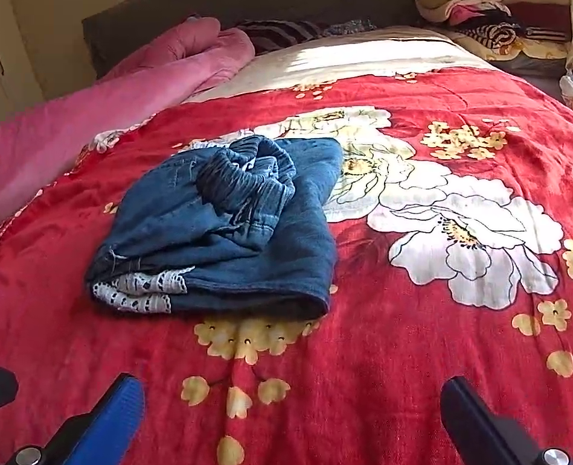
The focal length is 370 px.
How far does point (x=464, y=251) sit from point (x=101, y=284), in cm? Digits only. 25
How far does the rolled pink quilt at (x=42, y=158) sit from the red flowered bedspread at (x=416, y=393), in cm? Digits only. 82
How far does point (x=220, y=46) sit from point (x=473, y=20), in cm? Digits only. 111
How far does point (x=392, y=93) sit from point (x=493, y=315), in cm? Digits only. 46
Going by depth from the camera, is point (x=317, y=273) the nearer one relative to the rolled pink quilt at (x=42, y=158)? Yes
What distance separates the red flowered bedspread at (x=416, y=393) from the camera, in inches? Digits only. 6
